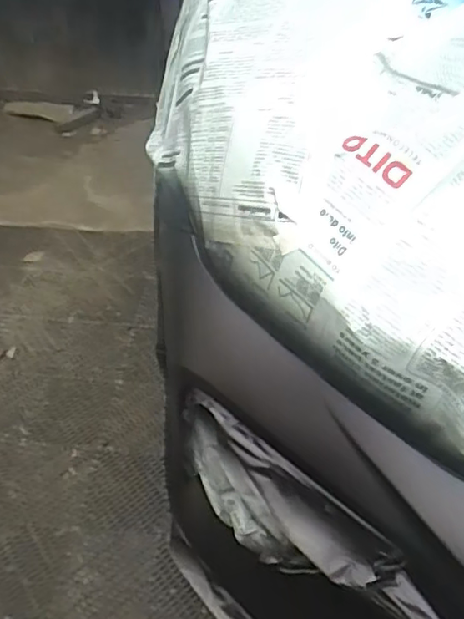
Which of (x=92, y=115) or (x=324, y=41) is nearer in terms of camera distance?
(x=324, y=41)

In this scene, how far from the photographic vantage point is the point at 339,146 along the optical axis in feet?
1.517

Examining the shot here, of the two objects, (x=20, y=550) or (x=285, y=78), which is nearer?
(x=285, y=78)

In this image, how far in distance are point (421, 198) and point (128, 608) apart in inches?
46.14

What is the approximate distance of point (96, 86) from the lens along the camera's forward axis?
2496 mm

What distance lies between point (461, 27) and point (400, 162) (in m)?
0.170

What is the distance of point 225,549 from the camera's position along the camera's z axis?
0.833 metres

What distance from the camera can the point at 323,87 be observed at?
1.601 ft

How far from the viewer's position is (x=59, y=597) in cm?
129.8

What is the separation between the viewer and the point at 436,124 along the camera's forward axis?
0.434 meters

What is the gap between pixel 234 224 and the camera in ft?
1.725

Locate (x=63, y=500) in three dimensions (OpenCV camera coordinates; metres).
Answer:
(-0.404, 0.460, 1.431)

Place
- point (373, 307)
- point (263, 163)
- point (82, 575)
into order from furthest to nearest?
point (82, 575) → point (263, 163) → point (373, 307)

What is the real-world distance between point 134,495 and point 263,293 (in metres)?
1.051

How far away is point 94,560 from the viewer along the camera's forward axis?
1.346m

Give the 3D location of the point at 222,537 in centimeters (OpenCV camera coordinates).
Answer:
(-1.3, 32.0, 82.6)

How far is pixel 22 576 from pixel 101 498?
0.738 ft

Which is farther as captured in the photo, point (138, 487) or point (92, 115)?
point (92, 115)

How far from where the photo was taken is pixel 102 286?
1809 mm

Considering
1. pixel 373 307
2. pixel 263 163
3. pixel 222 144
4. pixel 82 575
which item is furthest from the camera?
pixel 82 575

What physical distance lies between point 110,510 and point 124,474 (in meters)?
0.090

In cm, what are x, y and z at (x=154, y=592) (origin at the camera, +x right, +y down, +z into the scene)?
(-16.7, 61.6, 129.4)

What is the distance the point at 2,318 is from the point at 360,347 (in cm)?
152.8
